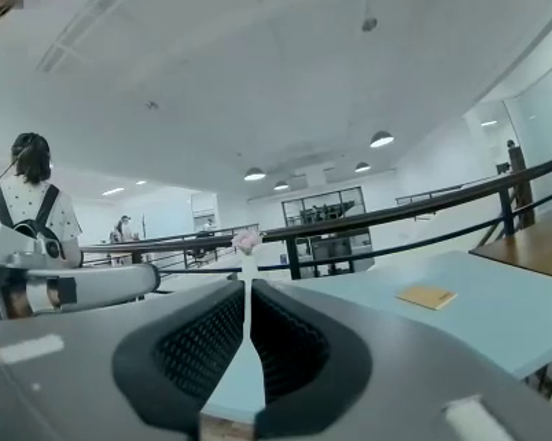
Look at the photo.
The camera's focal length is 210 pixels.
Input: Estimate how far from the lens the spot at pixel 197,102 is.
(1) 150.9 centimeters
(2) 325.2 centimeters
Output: 2
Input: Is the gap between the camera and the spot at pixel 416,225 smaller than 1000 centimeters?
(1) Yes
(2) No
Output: 1
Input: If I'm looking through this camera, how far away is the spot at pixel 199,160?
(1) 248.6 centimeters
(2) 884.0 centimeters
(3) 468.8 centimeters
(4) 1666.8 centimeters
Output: 3
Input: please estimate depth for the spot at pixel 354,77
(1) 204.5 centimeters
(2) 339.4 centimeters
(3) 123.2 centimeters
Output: 2
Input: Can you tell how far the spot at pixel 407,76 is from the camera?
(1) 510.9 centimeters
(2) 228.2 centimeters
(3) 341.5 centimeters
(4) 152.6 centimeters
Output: 3
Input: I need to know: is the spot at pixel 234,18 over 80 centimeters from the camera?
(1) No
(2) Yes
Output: 2
